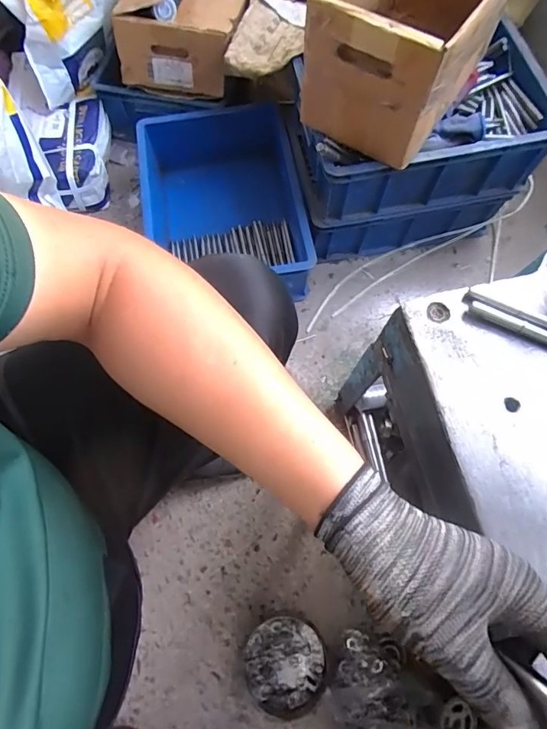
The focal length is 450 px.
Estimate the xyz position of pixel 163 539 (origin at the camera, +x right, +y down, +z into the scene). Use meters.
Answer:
(-0.186, 0.284, 0.793)

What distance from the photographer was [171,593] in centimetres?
77.3

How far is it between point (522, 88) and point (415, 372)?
0.67 meters

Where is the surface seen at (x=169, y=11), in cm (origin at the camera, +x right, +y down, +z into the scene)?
(-18.9, -64.6, 74.8)

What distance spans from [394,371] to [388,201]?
1.345ft

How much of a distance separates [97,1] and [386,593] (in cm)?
114.8

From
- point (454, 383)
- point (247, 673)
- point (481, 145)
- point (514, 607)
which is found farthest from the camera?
point (247, 673)

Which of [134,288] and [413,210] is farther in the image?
[413,210]

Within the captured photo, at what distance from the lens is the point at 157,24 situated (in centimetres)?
74.9

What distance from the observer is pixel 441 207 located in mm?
811

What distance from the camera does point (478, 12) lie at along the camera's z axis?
0.49m

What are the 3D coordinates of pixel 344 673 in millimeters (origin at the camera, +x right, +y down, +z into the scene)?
(100, 431, 702)

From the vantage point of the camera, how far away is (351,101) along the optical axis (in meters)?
0.61

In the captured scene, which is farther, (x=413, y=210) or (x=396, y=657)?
(x=413, y=210)

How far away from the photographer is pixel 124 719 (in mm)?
721

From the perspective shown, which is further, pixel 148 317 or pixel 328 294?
pixel 328 294

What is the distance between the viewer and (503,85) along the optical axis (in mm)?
763

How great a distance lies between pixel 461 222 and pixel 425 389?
57.4 centimetres

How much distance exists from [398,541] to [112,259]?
10.03 inches

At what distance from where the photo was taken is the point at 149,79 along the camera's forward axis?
83.9 centimetres

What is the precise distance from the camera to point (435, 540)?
0.904ft

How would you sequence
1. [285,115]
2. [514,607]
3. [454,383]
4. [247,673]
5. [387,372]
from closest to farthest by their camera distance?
[514,607] → [454,383] → [387,372] → [247,673] → [285,115]

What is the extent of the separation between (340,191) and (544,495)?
0.52m
